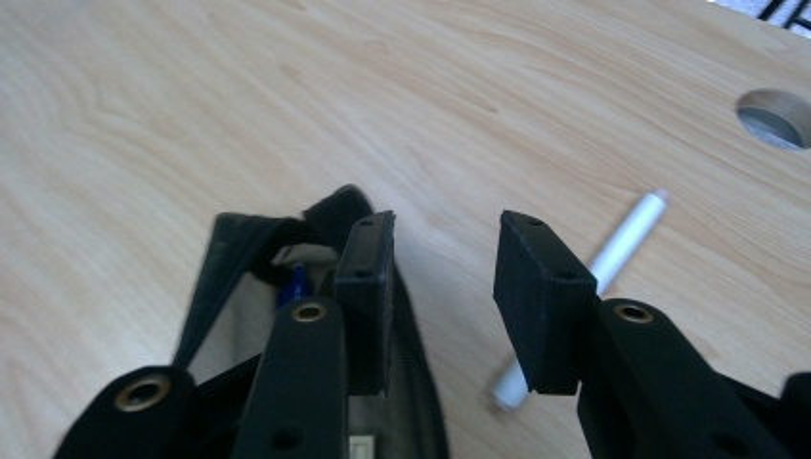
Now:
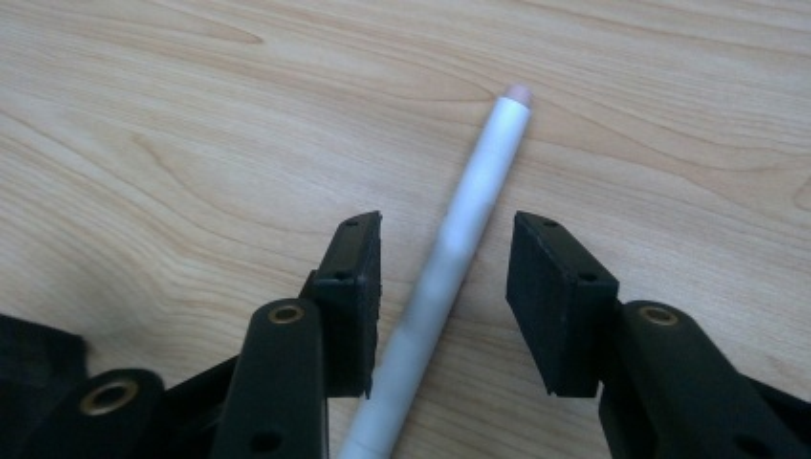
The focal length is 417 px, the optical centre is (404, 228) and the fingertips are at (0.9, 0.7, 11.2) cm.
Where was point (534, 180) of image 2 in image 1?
[656, 248]
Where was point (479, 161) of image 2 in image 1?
[627, 226]
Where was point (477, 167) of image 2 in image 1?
[625, 229]
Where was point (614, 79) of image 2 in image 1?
[723, 203]
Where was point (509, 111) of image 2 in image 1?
[653, 203]
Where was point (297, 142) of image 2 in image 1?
[510, 181]
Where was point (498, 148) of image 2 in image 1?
[642, 222]
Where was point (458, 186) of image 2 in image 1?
[610, 237]
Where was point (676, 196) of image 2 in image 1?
[747, 284]
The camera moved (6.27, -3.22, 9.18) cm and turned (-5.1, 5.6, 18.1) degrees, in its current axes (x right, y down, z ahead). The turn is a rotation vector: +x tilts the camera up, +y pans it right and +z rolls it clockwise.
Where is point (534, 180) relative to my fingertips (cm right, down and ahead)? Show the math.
In image 1: (656, 248)
Lens distortion: small
Without the rotation = (656, 248) rotated by (5.1, -5.6, -18.1) degrees = (594, 142)
Parallax in x = 594 − 534 = 60 px
Pixels from centre = 594 − 404 = 190 px
Depth = (focal length × move right − pixels from centre × move ahead) / parallax = (417 × 6.27 − 190 × 9.18) / 60 = (2614.59 − 1744.2) / 60 = 870.39 / 60 = 14.5 cm
Right of the camera = (x − centre x) × depth / focal length = (534 − 404) × 14.5 / 417 = 4.5 cm
Down from the camera = (y − centre y) × depth / focal length = (180 − 228) × 14.5 / 417 = -1.7 cm
From the fingertips = (right, down, depth) − fingertips = (4.5, -1.7, 14.5) − (0.9, 0.7, 11.2) = (3.6, -2.4, 3.3) cm
Between the fingers? no
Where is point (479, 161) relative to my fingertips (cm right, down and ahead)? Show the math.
In image 1: (627, 226)
Lens distortion: small
Without the rotation = (627, 226) rotated by (5.1, -5.6, -18.1) degrees = (563, 129)
Parallax in x = 563 − 479 = 84 px
Pixels from centre = 563 − 404 = 159 px
Depth = (focal length × move right − pixels from centre × move ahead) / parallax = (417 × 6.27 − 159 × 9.18) / 84 = (2614.59 − 1459.62) / 84 = 1154.97 / 84 = 13.7 cm
Right of the camera = (x − centre x) × depth / focal length = (479 − 404) × 13.7 / 417 = 2.5 cm
Down from the camera = (y − centre y) × depth / focal length = (161 − 228) × 13.7 / 417 = -2.2 cm
From the fingertips = (right, down, depth) − fingertips = (2.5, -2.2, 13.7) − (0.9, 0.7, 11.2) = (1.6, -2.9, 2.5) cm
Between the fingers? no
